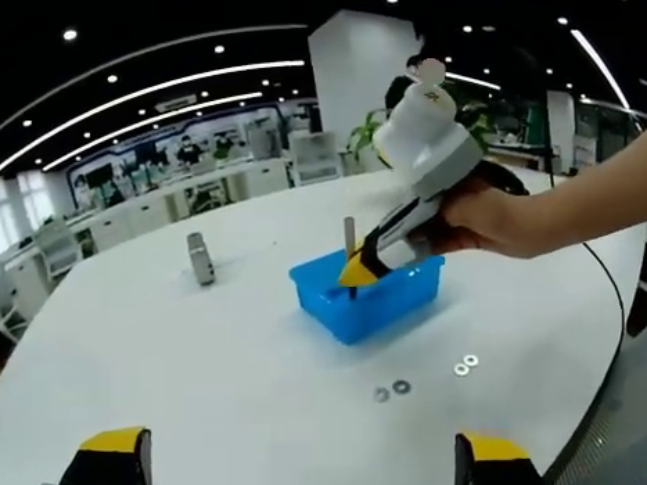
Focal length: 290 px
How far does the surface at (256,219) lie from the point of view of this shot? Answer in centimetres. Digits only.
81.4

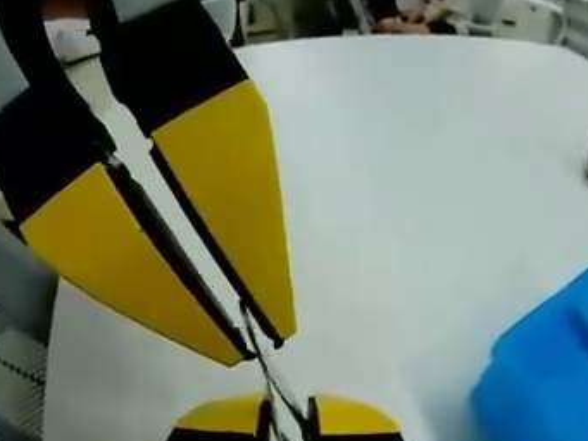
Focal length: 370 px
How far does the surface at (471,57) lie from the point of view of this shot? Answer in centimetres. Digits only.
56.7

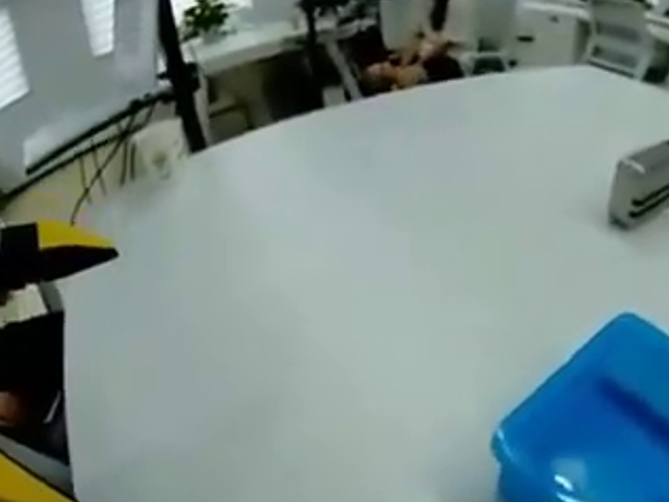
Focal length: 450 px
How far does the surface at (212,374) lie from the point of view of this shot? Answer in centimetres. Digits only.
29.8

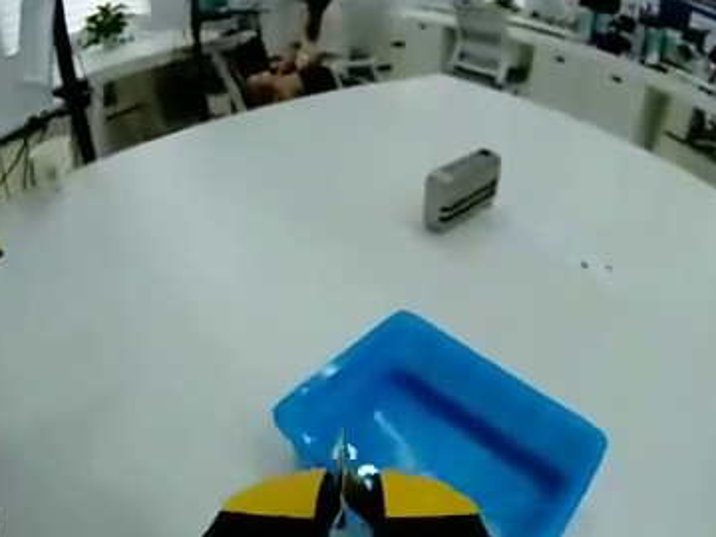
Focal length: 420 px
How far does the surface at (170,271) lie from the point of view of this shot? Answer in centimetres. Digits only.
39.8

